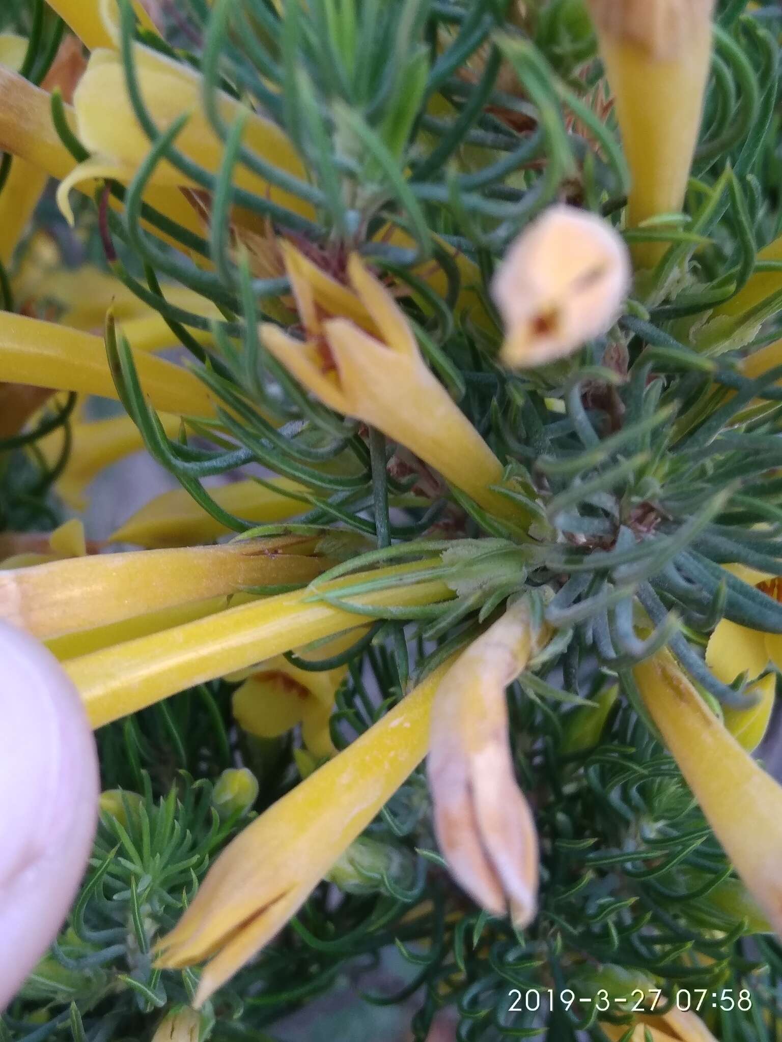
Q1. The pale cream flower bud @ [484, 773] or the small green bud @ [371, 867]: which one is farther away from the camera? Answer in a sentence.
A1. Of the pale cream flower bud @ [484, 773] and the small green bud @ [371, 867], the more distant from the viewpoint is the small green bud.

Q2. How wide is the flower tube @ [233, 640] from the gripper's point of view? (in millimeters) A rough figure will do. Answer in a sentence.
A2. The real width of the flower tube @ [233, 640] is roughly 4 millimeters.

